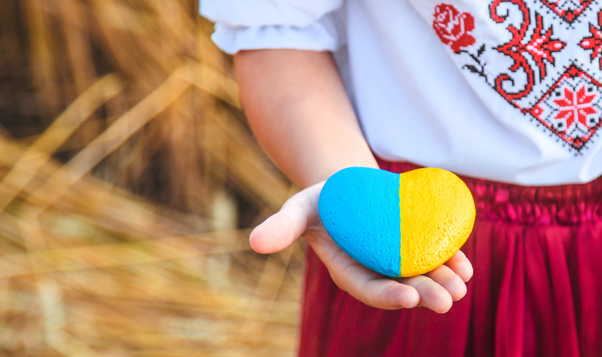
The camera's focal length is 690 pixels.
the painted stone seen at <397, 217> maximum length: 8.2 cm
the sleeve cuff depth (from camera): 42.8 cm
